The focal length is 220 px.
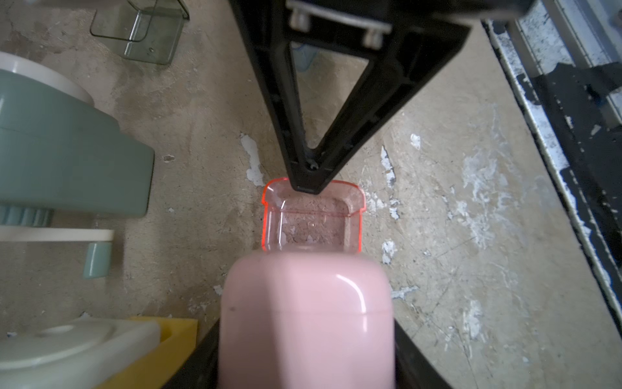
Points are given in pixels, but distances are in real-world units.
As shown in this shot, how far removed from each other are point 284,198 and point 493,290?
0.138m

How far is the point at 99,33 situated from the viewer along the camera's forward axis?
0.200 metres

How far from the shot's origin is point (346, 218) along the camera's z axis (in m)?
0.145

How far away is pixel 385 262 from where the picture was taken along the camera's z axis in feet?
0.453

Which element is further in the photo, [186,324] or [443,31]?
[186,324]

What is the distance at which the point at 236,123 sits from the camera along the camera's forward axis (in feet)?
0.549

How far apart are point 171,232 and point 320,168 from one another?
124mm

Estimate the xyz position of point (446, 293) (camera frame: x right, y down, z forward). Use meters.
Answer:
(0.083, 0.058, 0.131)

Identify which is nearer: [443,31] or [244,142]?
[443,31]

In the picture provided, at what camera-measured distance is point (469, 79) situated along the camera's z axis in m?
0.154

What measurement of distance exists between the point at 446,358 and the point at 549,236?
92 mm

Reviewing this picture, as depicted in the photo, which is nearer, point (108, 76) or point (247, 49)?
point (247, 49)

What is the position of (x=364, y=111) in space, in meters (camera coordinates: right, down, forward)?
(0.020, -0.027, 0.079)

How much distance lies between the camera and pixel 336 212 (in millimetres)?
147

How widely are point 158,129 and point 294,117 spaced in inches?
5.80

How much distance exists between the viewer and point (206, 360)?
0.072 metres

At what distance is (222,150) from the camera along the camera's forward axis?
0.164m
